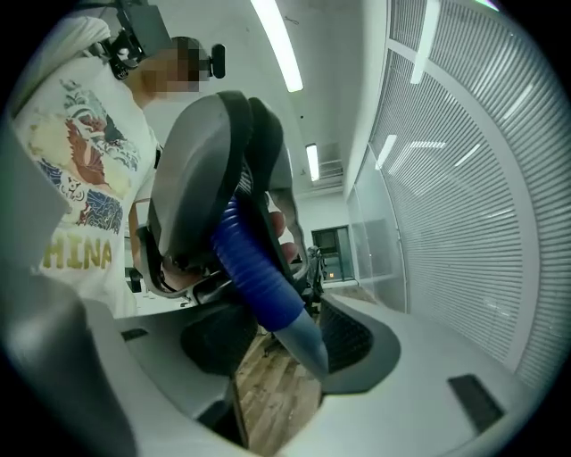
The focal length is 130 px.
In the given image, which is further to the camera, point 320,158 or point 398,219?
point 320,158

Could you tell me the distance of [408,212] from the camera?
1.054m

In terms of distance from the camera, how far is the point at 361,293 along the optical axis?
2.782 m

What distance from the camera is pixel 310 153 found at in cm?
230.5

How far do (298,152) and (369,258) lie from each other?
3021 mm

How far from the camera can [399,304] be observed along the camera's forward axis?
1.282 m

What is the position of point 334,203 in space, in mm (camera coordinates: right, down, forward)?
(1457, -844, 4096)

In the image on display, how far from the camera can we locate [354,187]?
272.5 cm

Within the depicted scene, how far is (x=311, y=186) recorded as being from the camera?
4137 millimetres

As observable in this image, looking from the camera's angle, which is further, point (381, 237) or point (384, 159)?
point (381, 237)

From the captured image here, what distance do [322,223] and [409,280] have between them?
123.55 inches

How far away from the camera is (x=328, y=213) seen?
162.26 inches

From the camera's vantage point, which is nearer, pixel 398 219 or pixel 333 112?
pixel 398 219

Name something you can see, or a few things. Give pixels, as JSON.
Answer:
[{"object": "thin handle", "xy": [260, 272]}]

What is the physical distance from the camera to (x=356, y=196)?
2.752 m

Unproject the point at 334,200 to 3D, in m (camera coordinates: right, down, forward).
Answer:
(1.461, -0.931, 4.100)

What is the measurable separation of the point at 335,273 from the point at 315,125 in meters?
4.176

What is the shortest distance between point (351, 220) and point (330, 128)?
8.038ft
